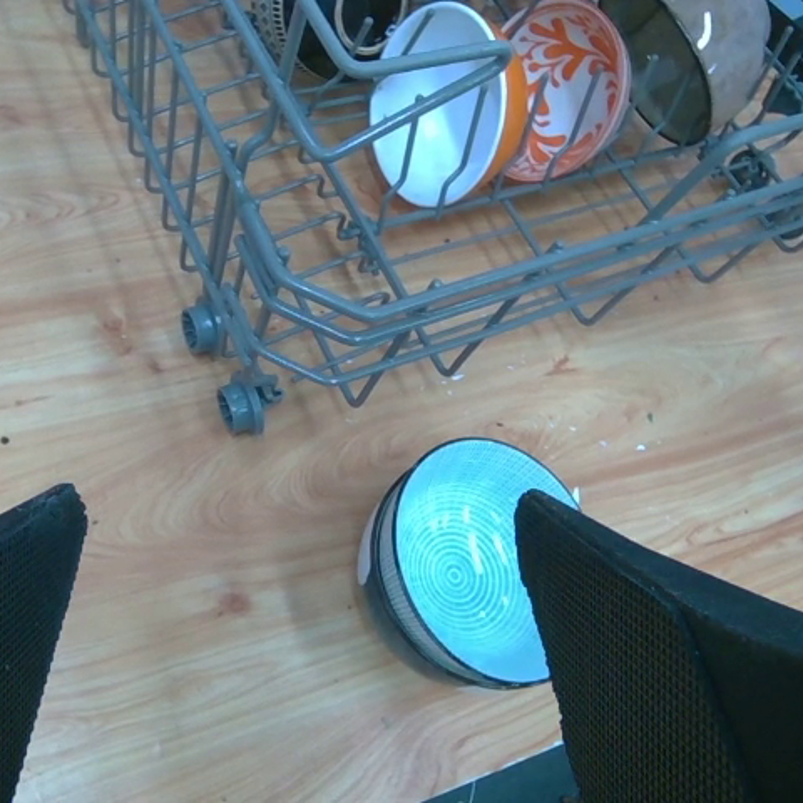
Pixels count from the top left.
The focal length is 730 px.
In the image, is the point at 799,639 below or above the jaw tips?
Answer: Below
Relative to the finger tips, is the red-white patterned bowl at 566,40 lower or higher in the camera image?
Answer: Higher
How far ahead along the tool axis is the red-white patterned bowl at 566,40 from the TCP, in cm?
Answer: 40.1cm
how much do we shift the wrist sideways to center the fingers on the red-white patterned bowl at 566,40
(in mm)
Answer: Right 165mm
